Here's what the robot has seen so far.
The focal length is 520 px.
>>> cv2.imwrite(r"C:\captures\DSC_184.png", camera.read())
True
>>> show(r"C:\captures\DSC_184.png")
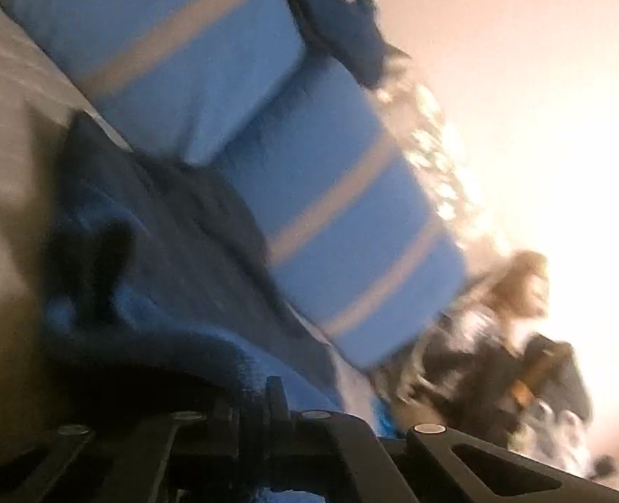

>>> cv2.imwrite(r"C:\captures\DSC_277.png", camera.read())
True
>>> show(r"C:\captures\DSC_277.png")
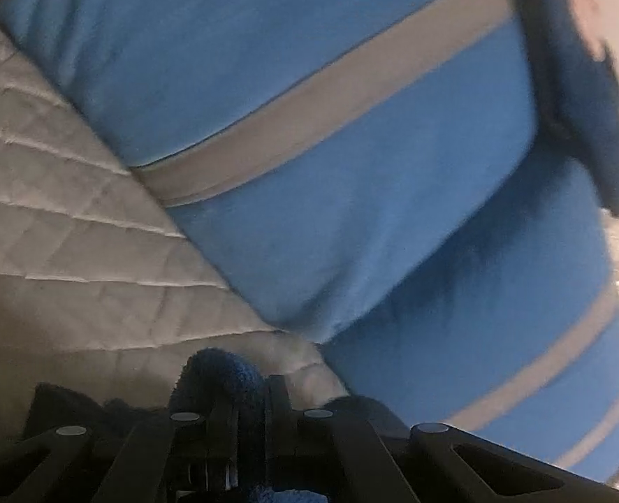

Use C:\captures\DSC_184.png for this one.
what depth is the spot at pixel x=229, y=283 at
Approximately 62.4 centimetres.

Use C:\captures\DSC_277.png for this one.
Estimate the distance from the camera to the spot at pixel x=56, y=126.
Approximately 28.6 centimetres.

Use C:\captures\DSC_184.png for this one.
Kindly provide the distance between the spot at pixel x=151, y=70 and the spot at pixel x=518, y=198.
Approximately 101.9 centimetres.

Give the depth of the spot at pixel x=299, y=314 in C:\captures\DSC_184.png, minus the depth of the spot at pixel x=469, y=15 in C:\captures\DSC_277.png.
56.3 centimetres.

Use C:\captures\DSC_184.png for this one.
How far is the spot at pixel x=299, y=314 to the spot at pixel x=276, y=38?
Approximately 45.7 centimetres.

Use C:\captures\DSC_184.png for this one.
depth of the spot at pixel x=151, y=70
Approximately 59.1 centimetres.

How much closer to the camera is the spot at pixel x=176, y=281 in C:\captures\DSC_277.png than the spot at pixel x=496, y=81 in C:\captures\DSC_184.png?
76.9 centimetres.

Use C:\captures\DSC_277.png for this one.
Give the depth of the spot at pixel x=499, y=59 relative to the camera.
Approximately 35.4 centimetres.

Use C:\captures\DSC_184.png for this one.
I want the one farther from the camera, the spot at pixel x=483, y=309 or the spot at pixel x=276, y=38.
The spot at pixel x=483, y=309.

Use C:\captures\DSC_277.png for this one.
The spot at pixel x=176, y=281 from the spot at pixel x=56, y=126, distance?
Approximately 13.1 centimetres.

